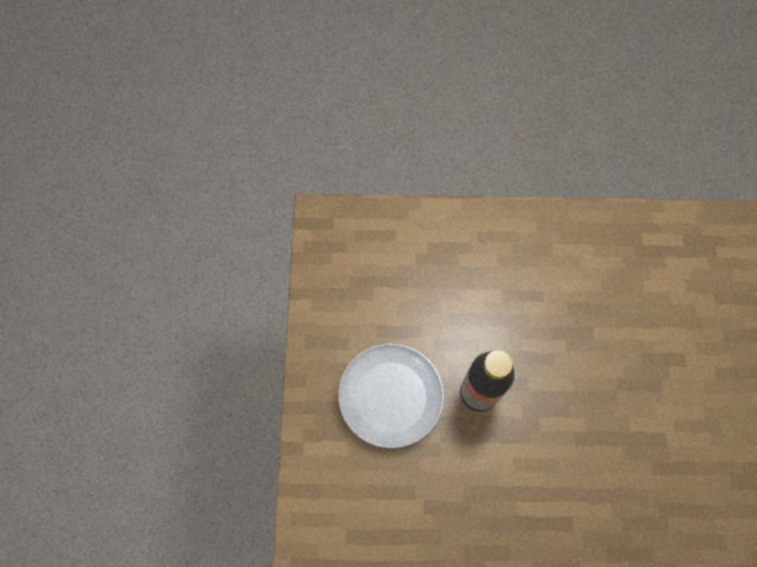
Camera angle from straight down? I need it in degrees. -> 20
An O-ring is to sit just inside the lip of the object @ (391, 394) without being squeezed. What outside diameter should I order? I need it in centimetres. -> 13.3
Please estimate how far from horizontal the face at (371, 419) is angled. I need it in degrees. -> 2
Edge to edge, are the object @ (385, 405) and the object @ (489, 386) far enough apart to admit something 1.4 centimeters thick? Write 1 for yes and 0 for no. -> 1
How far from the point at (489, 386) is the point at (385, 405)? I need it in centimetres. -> 16.9
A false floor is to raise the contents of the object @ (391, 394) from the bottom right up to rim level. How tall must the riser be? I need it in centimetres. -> 1.6
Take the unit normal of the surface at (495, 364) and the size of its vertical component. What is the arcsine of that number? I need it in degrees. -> 90
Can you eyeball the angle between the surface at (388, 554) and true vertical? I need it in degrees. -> 90
